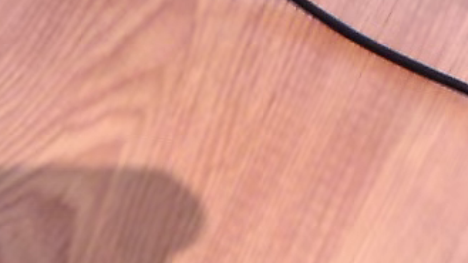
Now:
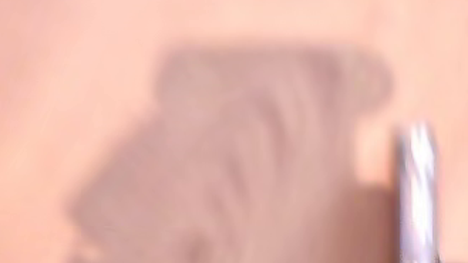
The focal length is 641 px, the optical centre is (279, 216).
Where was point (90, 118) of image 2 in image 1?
out of view
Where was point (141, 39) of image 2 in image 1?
out of view
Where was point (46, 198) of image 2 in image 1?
out of view
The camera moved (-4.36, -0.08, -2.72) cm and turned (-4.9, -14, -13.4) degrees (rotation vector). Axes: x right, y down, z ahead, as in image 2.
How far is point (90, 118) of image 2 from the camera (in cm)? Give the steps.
Same point in image 1: out of view, so can't triangulate
Depth ≈ 29.8 cm
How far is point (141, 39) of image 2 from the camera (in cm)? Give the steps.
Same point in image 1: out of view, so can't triangulate
Depth ≈ 30.2 cm
